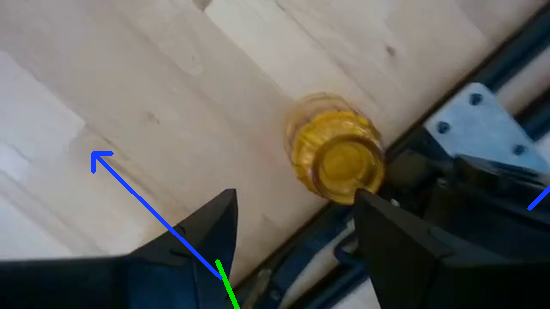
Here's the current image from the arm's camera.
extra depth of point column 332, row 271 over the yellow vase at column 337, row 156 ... 12.0 cm
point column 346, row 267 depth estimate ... 25.5 cm
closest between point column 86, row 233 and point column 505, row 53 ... point column 505, row 53
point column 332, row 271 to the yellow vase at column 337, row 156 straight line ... 16.3 cm
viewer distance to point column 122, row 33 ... 22.5 cm
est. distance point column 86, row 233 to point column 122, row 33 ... 19.2 cm
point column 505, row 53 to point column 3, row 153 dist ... 43.1 cm
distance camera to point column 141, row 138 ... 24.6 cm
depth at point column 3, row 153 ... 25.4 cm
